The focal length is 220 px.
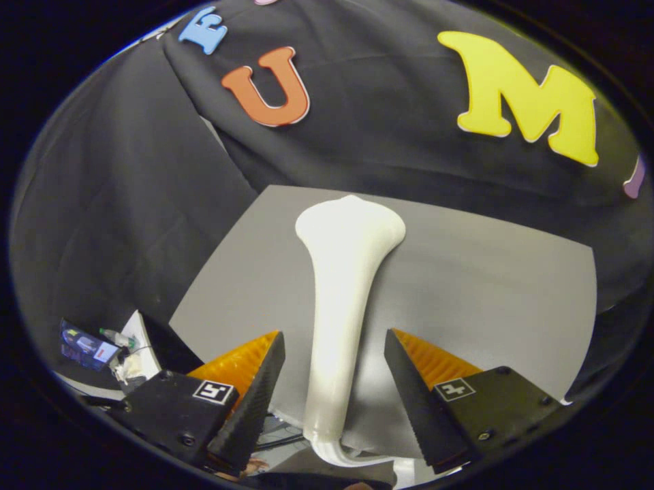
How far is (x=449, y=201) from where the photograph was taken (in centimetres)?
51.4

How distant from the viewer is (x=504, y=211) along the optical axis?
42.6cm

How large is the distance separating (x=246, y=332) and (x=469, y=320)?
19.6 centimetres

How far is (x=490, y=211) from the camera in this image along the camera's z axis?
45.7cm

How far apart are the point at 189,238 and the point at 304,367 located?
32.51 inches

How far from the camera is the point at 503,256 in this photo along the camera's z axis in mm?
152

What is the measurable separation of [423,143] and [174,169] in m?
0.783

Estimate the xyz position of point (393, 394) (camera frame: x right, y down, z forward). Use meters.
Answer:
(0.048, 0.127, 0.119)

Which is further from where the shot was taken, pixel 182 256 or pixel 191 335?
pixel 182 256

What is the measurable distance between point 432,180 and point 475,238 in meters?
0.385

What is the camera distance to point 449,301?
5.87 inches

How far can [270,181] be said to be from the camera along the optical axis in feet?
2.615

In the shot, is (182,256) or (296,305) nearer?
(296,305)

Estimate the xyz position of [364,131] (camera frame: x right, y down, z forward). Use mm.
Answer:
(87, -313, 451)

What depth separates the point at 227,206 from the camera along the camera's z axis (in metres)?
0.846

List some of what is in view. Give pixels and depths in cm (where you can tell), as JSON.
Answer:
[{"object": "flat grey sheet", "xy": [480, 299], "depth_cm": 14.0}, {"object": "garment steamer", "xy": [340, 286]}]

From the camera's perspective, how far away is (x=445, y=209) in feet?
0.658

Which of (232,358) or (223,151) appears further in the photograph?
(223,151)
